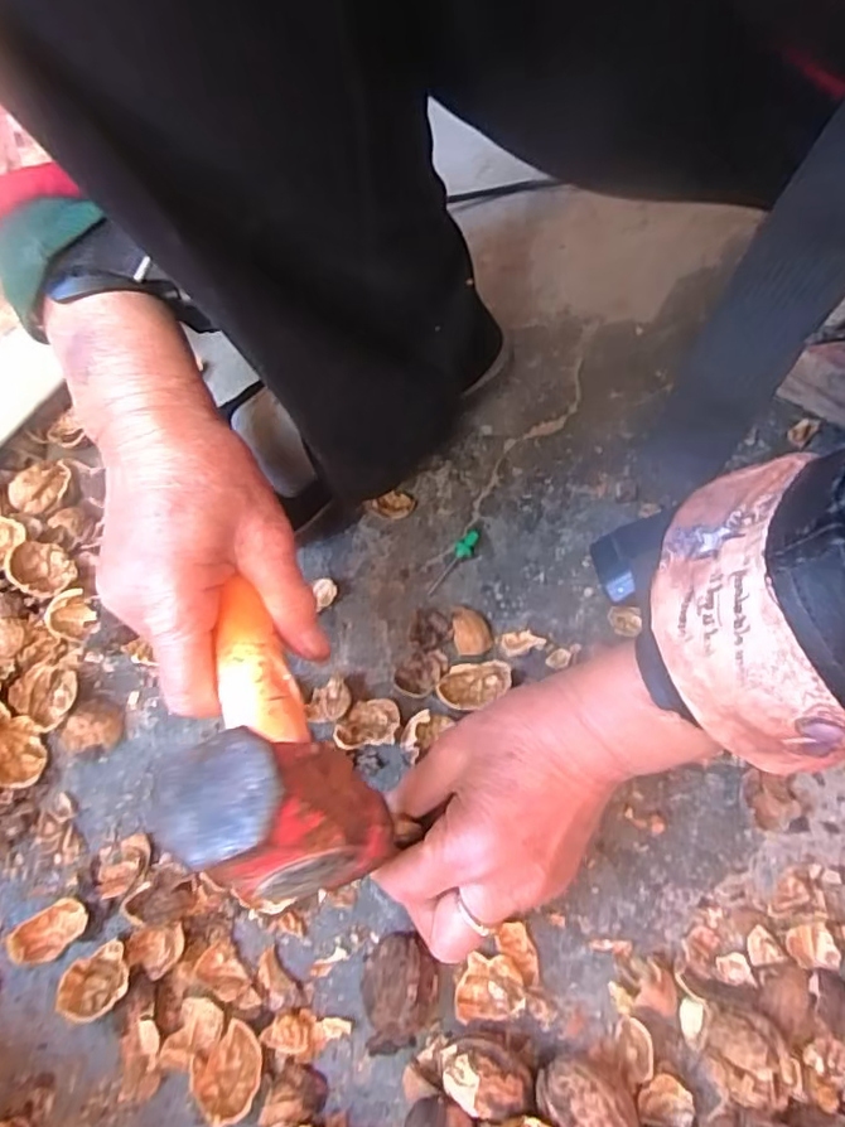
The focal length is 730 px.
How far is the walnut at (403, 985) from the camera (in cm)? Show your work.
Opposite edges: (395, 932), (394, 1053)
Real size ≈ 4.7 cm
Size in the image = sqrt((395 - 394)^2 + (1053 - 932)^2) = 121 px
Depth = focal length * real size / size in the image = 730 * 4.7 / 121 = 28.4 cm
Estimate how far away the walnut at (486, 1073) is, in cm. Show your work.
Opposite edges: (441, 1078), (533, 1078)
Real size ≈ 3.4 cm
Size in the image = 533 - 441 = 92 px
Depth = focal length * real size / size in the image = 730 * 3.4 / 92 = 27.0 cm
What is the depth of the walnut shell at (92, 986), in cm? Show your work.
Opposite edges: (120, 940), (67, 1020)
Real size ≈ 3.9 cm
Size in the image = sqrt((120 - 67)^2 + (1020 - 940)^2) = 96 px
Depth = focal length * real size / size in the image = 730 * 3.9 / 96 = 29.7 cm
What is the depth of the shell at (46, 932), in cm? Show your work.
Opposite edges: (8, 958), (86, 910)
Real size ≈ 3.9 cm
Size in the image = sqrt((86 - 8)^2 + (958 - 910)^2) = 92 px
Depth = focal length * real size / size in the image = 730 * 3.9 / 92 = 30.9 cm
